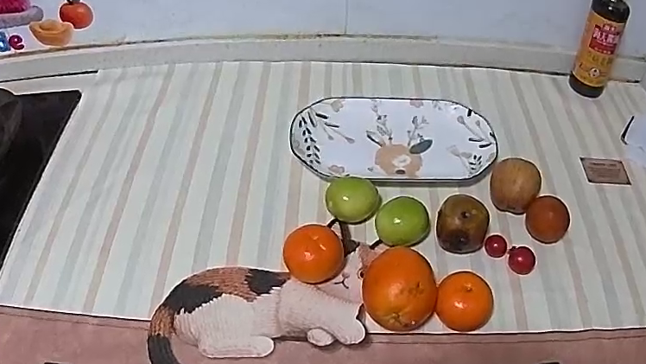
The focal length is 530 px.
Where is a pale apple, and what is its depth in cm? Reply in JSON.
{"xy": [516, 184], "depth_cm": 60.0}
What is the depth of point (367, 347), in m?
0.530
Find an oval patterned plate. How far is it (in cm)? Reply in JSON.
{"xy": [393, 137], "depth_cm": 71.4}
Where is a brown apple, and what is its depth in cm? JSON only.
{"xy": [463, 223], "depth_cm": 56.4}
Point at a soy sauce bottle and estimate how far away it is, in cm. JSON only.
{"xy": [604, 31], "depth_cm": 68.3}
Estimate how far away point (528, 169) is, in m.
0.599
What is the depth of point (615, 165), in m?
0.680
